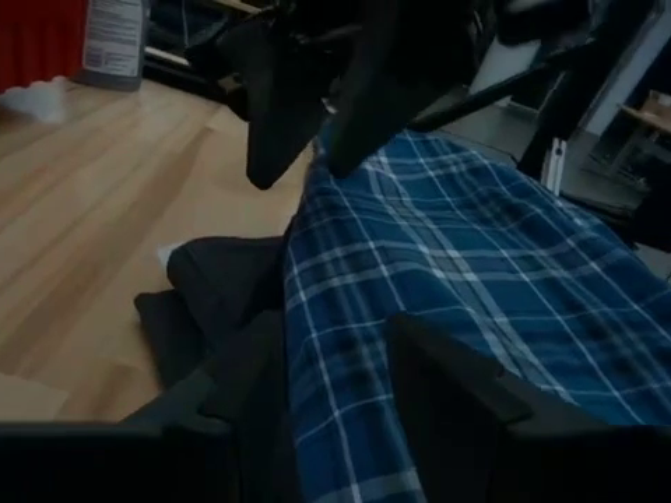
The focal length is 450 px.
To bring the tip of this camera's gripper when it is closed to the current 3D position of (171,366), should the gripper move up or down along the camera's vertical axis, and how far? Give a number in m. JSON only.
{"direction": "down", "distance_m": 0.042}

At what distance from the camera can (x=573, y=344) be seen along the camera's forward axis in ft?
0.661

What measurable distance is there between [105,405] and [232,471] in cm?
19.4

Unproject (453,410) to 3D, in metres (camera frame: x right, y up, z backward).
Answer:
(0.019, -0.025, -0.073)

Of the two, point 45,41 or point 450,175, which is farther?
point 45,41

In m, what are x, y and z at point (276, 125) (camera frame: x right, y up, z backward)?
(-0.027, 0.057, -0.202)

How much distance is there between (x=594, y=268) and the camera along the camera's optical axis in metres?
0.235

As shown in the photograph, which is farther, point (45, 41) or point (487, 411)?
point (45, 41)

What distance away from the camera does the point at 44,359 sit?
222mm

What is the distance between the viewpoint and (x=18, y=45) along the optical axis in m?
0.379

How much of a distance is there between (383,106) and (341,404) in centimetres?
11.4

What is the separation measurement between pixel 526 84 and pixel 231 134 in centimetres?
42.1

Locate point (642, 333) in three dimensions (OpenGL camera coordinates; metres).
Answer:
(0.132, -0.035, -0.205)

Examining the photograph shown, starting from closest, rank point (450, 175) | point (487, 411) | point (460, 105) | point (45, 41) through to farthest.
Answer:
point (487, 411) → point (450, 175) → point (45, 41) → point (460, 105)

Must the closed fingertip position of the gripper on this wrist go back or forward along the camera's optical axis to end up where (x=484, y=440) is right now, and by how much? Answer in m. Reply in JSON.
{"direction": "back", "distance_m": 0.046}

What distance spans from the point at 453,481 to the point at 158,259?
289 millimetres

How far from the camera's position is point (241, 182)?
0.470 m

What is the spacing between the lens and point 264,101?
198 millimetres

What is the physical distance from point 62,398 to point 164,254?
13.8cm

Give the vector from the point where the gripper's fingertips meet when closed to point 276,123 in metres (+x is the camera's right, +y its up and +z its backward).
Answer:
(-0.028, 0.078, -0.093)

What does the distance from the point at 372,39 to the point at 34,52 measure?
0.384 meters

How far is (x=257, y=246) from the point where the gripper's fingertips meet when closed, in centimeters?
21.1

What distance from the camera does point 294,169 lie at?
54.3cm

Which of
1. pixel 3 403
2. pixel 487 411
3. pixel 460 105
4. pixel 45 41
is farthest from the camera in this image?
pixel 460 105

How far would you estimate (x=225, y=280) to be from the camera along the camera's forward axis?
0.881 ft

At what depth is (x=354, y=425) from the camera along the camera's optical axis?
5.95 inches

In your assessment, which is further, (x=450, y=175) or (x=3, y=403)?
(x=450, y=175)
